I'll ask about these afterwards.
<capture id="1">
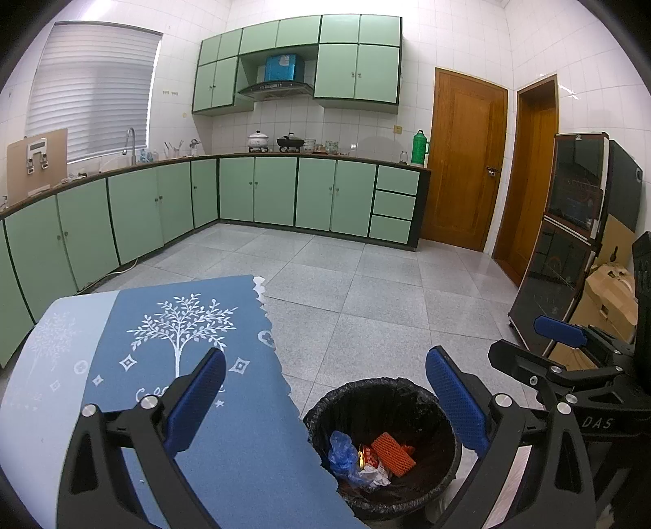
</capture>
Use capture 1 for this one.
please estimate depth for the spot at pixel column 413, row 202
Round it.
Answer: about 7 feet
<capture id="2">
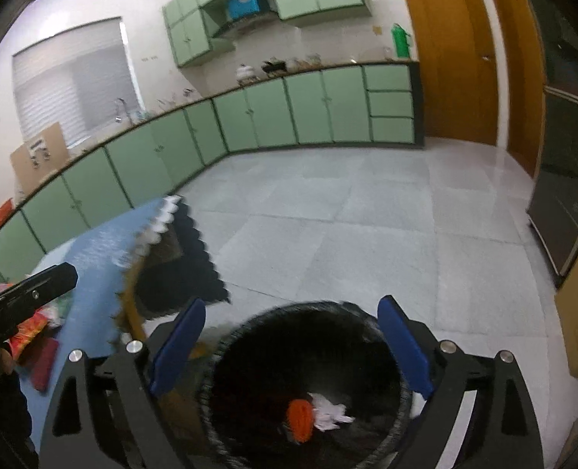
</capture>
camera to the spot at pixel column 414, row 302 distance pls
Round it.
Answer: about 2 feet
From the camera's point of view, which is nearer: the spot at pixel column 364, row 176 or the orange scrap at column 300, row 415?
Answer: the orange scrap at column 300, row 415
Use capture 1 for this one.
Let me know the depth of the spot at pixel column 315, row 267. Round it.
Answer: about 6 feet
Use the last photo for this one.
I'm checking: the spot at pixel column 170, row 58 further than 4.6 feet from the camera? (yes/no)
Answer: yes
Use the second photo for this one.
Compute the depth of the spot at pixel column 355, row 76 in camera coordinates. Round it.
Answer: about 5 feet
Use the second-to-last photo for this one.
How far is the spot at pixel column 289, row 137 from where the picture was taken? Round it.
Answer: about 7 feet
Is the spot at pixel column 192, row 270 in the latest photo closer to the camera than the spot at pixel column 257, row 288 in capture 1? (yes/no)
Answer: no
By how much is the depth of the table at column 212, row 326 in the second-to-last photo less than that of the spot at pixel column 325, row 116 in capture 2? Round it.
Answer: 5 feet
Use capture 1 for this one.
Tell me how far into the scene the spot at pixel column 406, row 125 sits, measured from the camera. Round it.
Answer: about 7 feet
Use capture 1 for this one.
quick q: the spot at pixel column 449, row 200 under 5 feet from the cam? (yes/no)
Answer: no
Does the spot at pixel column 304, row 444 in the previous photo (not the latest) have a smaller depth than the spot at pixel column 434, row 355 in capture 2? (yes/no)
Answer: no
